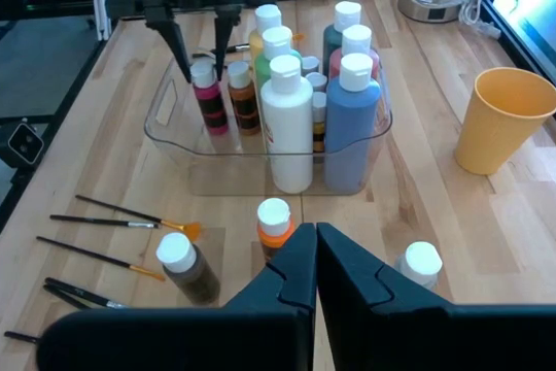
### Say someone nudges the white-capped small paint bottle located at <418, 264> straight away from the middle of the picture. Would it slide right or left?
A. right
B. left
A.

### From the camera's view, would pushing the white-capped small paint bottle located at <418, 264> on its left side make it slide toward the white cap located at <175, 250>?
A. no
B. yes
A.

